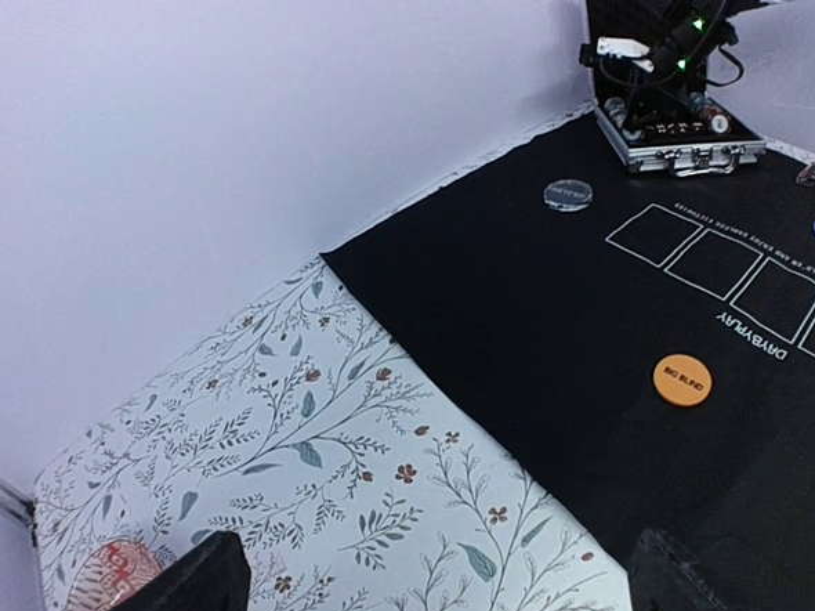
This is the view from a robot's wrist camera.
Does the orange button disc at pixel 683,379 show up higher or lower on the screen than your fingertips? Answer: In the picture, the orange button disc at pixel 683,379 appears higher than the fingertips.
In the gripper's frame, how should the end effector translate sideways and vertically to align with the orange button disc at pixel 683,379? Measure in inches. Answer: Go 7.6 inches right and 3.8 inches down.
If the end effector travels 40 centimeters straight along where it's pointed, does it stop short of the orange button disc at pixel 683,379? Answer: Nope.
